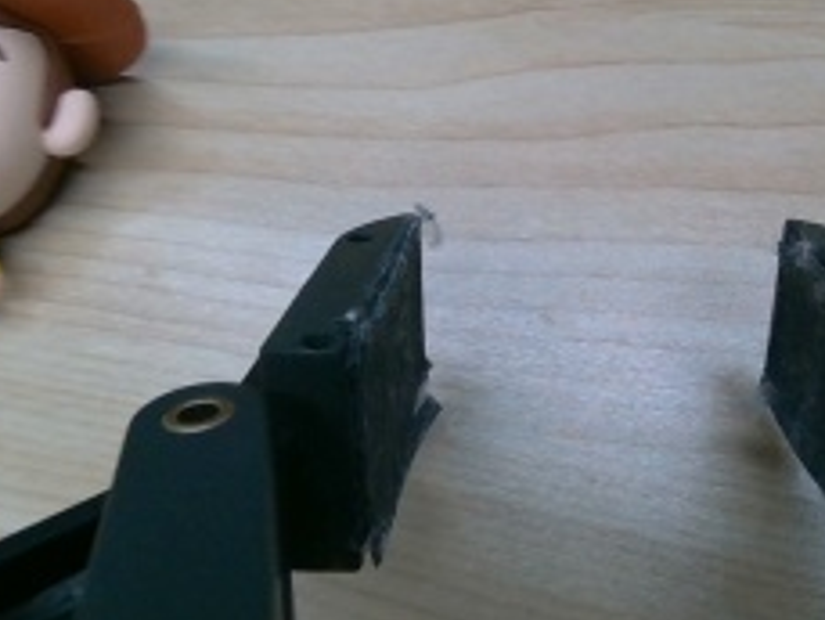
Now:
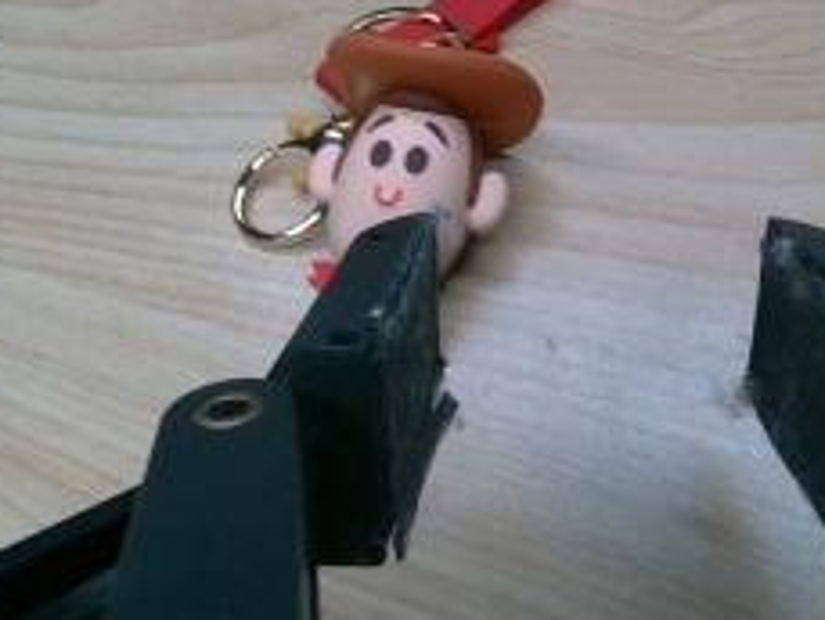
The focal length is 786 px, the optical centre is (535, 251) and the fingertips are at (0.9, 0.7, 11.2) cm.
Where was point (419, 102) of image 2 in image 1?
out of view
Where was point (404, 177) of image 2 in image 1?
out of view
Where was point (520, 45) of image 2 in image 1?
out of view
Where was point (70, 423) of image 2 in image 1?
out of view
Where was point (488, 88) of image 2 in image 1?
out of view
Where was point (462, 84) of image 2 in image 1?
out of view
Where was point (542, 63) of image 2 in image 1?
out of view
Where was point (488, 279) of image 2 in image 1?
[92, 209]
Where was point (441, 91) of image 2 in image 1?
out of view
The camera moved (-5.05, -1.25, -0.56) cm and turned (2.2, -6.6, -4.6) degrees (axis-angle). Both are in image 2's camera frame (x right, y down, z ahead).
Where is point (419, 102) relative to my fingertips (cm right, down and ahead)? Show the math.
Same point in image 1: out of view, so can't triangulate
Depth by eye: about 13.8 cm
Right of the camera = (x - centre x) * depth / focal length = (419 - 535) * 13.8 / 786 = -2.0 cm
Down from the camera = (y - centre y) * depth / focal length = (102 - 251) * 13.8 / 786 = -2.6 cm
Offset = (right, down, depth) - fingertips = (-2.0, -2.6, 13.8) - (0.9, 0.7, 11.2) = (-2.9, -3.3, 2.6) cm
Is that point where the fingertips would close? no
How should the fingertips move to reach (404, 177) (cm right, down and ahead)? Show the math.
Same point in image 1: out of view, so can't triangulate
Depth by eye: about 13.2 cm
Right of the camera = (x - centre x) * depth / focal length = (404 - 535) * 13.2 / 786 = -2.2 cm
Down from the camera = (y - centre y) * depth / focal length = (177 - 251) * 13.2 / 786 = -1.2 cm
Offset = (right, down, depth) - fingertips = (-2.2, -1.2, 13.2) - (0.9, 0.7, 11.2) = (-3.1, -1.9, 2.0) cm
Is that point where the fingertips would close? no
